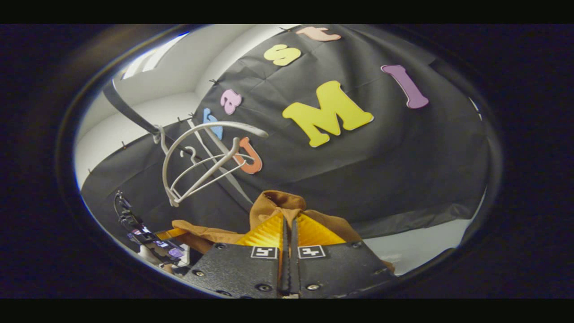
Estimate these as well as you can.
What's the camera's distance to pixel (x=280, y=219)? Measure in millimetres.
127 mm.

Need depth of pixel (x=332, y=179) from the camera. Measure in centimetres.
74.2 cm.

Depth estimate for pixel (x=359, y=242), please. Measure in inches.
2.7 in.

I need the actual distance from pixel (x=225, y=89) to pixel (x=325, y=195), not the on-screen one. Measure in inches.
43.7 in.

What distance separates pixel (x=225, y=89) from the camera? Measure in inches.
28.0 in.

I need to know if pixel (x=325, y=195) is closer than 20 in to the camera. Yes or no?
No.

